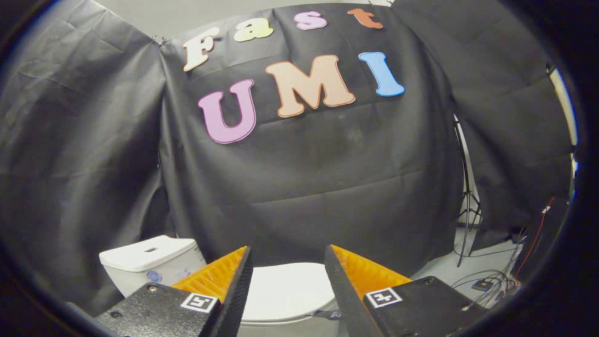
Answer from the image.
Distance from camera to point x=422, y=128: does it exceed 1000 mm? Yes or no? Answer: No
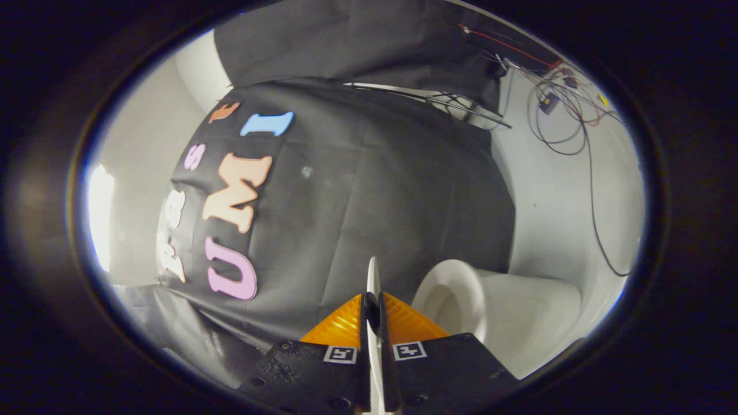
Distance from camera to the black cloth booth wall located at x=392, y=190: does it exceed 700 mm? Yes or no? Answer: No
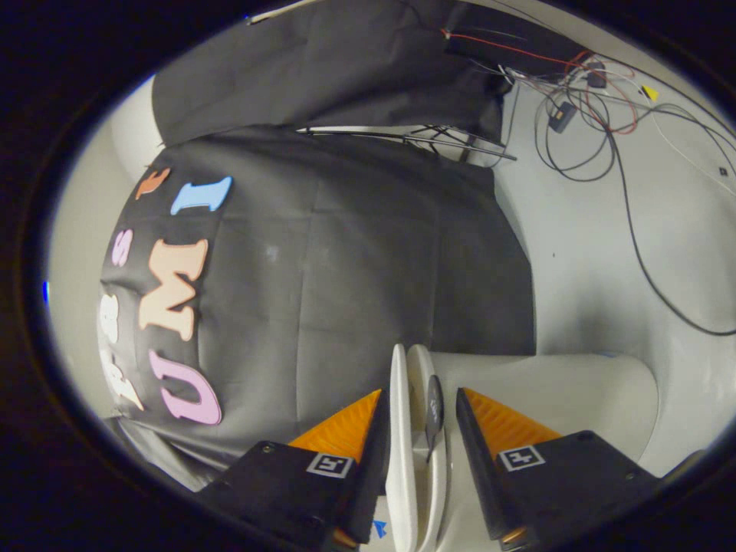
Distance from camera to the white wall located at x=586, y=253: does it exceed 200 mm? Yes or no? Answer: Yes
